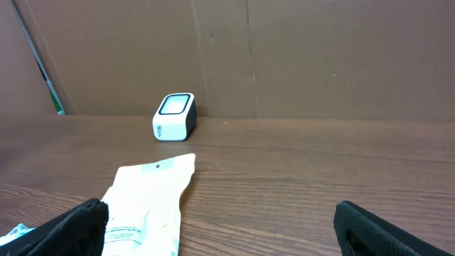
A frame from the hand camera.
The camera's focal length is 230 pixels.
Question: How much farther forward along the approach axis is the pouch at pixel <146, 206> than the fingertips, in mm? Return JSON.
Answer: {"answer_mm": 187}

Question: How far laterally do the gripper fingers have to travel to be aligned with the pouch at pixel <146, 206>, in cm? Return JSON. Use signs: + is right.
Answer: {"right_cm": -11.8}

